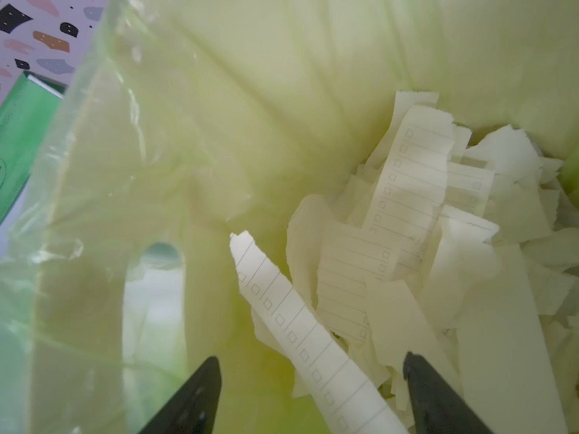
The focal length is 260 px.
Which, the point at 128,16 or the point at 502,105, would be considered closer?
the point at 128,16

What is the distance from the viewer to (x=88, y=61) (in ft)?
0.288

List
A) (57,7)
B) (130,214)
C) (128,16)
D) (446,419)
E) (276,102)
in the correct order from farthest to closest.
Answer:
(57,7), (276,102), (130,214), (128,16), (446,419)

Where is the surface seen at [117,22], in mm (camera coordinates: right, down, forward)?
(-51, -55, 86)

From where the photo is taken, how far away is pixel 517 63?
4.90 inches

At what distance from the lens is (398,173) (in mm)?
176

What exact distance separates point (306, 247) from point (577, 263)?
18.9cm

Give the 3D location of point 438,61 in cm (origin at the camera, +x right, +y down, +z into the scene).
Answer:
(8.3, -8.0, 13.9)

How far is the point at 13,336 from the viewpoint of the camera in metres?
0.087

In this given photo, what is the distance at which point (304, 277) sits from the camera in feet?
0.643

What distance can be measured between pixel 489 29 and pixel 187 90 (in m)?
0.135

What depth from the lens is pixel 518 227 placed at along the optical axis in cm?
17.6

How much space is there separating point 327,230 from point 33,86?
0.239 metres

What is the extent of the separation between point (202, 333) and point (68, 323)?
0.055m

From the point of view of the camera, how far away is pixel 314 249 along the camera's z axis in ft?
0.648

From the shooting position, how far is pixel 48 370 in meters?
0.088

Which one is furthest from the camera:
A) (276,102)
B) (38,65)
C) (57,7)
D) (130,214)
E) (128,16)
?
(38,65)

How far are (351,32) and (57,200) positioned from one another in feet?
0.422

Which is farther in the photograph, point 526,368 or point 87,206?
point 526,368

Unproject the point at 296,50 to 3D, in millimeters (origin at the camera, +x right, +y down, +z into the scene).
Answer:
(4, -69, 118)

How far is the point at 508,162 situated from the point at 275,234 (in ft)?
0.576

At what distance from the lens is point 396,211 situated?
0.182 meters

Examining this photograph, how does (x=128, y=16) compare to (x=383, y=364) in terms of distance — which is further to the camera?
(x=383, y=364)
